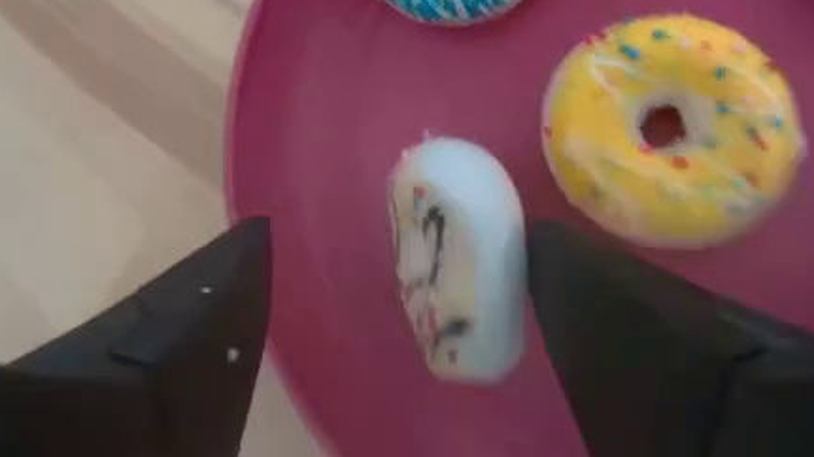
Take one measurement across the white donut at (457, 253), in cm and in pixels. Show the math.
Physical size ≈ 4.7 cm
Edge pixels: (449, 137), (472, 382)
Apparent size = √((472 - 449)² + (382 - 137)²) = 246 px
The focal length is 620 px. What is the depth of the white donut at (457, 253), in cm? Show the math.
Depth = focal length · physical size / apparent size = 620 · 4.7 / 246 = 11.8 cm
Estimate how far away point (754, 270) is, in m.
0.129
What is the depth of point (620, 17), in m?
0.145
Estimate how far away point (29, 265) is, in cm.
19.6
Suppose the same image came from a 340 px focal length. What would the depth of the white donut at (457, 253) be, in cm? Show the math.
Depth = focal length · physical size / apparent size = 340 · 4.7 / 246 = 6.5 cm
